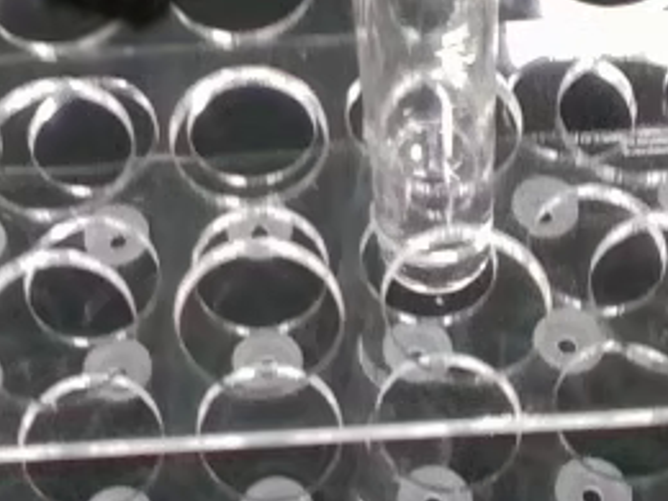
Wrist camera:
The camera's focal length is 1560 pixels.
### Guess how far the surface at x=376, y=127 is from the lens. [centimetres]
~19.4cm

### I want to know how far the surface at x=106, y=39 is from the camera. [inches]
~8.0in

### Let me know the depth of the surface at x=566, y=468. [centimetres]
~23.5cm

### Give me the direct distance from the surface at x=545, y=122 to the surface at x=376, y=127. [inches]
~1.1in

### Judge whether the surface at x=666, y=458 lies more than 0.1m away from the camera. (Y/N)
Y

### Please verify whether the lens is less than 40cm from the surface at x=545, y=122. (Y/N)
Y

